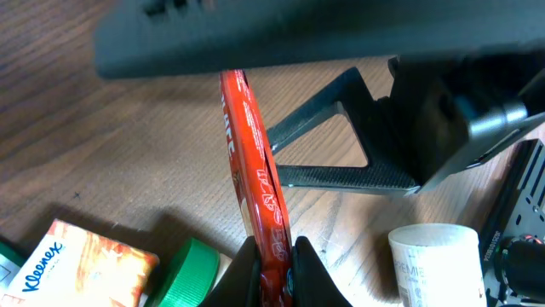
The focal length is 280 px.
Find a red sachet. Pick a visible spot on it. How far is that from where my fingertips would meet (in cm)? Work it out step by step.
Where the fingertips would meet: at (271, 251), depth: about 9.5 cm
Red sachet: at (254, 170), depth: about 8.8 cm
Ahead = object depth - fingertip depth = 8.8 - 9.5 = -0.7 cm
Right of the fingertips: about -0.5 cm
Down from the fingertips: about -2.8 cm
Distance = sqrt(ahead^2 + right^2 + down^2) = sqrt((-0.7)^2 + (-0.5)^2 + (-2.8)^2) = 2.9 cm
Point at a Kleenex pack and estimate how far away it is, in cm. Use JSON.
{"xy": [77, 264], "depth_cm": 17.4}
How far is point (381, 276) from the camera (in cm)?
30.0
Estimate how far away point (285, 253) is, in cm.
8.1
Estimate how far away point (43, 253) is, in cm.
17.1
